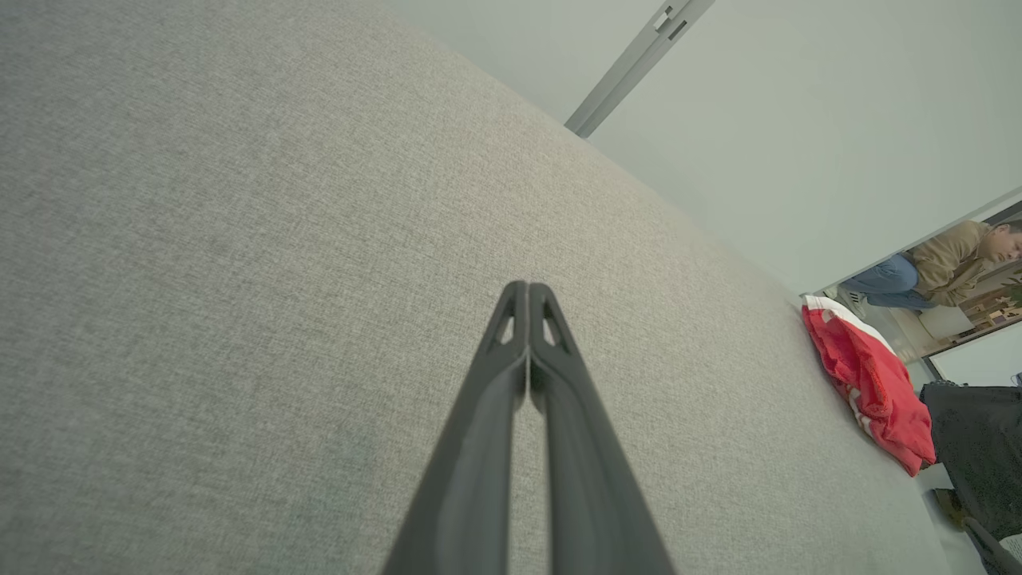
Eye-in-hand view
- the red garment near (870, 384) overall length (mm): 236
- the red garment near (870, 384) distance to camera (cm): 43
